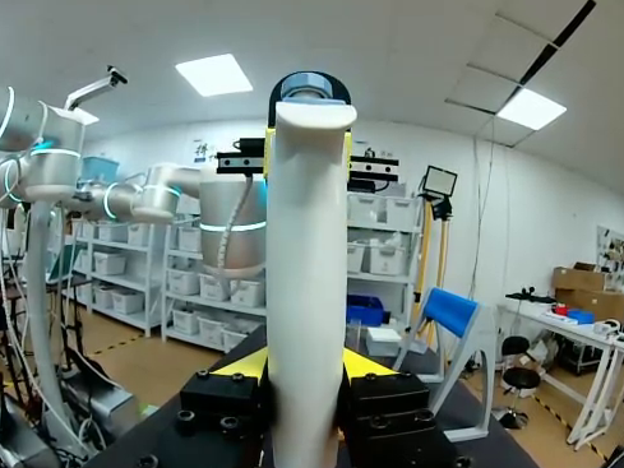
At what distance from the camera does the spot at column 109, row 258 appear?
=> Close to 2.586 m.
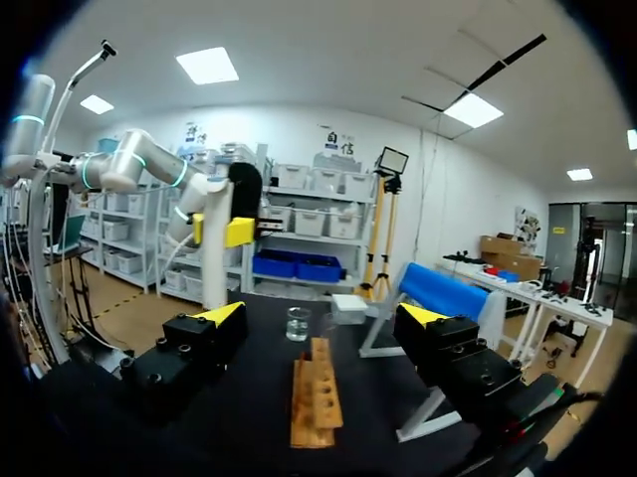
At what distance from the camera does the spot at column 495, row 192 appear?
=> Close to 2.752 m.
